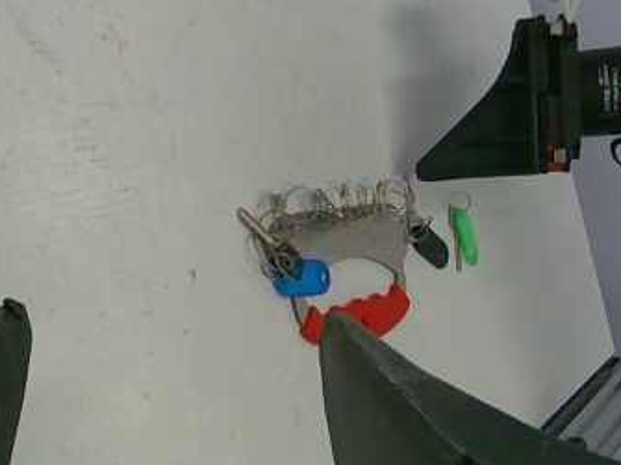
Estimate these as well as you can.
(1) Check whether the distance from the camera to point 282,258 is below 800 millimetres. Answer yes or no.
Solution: yes
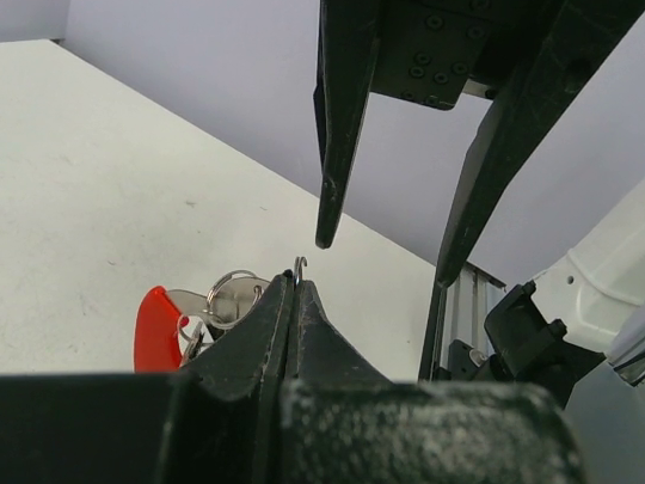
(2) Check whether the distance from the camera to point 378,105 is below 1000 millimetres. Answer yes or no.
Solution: yes
